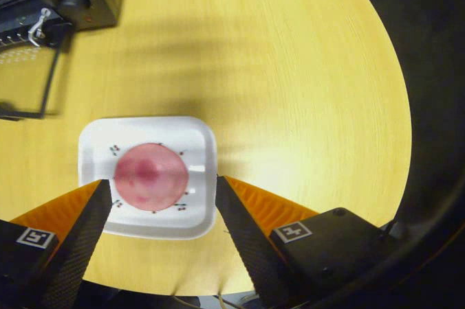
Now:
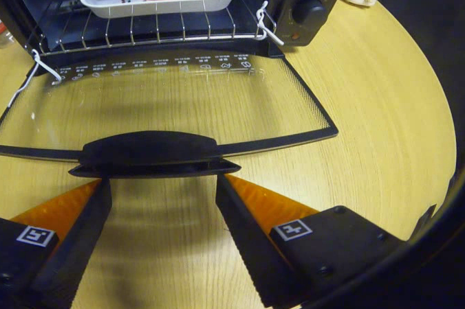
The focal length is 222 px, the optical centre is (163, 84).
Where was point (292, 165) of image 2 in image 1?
[64, 124]
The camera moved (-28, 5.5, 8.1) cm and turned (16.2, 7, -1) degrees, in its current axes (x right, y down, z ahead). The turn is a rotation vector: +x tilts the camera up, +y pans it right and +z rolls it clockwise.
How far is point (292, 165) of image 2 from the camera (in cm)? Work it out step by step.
In image 1: (64, 124)
Lens distortion: too large to triangulate
Depth ≈ 15.3 cm
